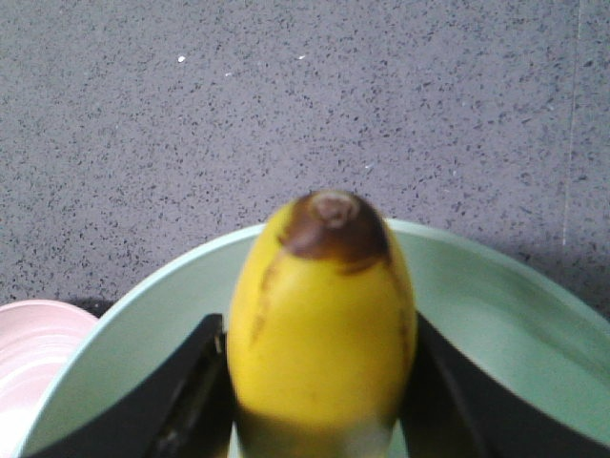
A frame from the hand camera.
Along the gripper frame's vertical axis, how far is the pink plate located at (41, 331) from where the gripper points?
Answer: 8.2 cm down.
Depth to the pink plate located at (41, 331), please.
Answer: ~26.5 cm.
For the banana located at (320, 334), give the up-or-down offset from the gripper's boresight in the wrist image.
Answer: 2.5 cm up.
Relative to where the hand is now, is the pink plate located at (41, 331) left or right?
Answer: Left.
